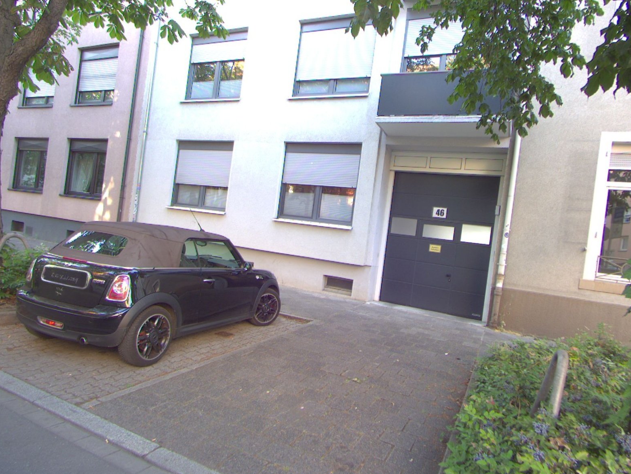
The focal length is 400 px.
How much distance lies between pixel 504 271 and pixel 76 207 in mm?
13287

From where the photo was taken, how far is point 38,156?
52.2ft

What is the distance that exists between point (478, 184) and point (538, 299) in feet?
8.71

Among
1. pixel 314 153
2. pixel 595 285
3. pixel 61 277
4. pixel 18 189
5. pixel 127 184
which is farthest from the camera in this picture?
pixel 18 189

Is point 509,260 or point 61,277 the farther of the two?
point 509,260

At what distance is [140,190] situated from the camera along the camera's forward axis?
1233 cm

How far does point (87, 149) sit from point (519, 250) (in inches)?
536

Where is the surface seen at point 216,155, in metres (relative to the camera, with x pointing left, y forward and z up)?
(2.73, 11.29, 2.18)

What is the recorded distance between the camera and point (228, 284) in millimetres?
5334

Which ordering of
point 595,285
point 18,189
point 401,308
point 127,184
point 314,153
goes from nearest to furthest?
1. point 595,285
2. point 401,308
3. point 314,153
4. point 127,184
5. point 18,189

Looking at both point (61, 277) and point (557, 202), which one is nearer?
point (61, 277)

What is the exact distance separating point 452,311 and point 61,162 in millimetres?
13669

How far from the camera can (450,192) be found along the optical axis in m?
8.95

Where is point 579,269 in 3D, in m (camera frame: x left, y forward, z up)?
(-4.90, 7.22, -0.58)

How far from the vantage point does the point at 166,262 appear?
14.9 ft

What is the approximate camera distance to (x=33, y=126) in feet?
49.7

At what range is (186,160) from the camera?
464 inches

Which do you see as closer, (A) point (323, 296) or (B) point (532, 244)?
(B) point (532, 244)

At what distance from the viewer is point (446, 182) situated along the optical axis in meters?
9.02

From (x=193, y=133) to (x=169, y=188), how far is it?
65.9 inches

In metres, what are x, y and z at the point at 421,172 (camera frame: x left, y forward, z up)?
(-2.47, 9.21, 1.43)

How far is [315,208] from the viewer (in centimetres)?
979

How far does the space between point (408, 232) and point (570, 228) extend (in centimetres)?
328
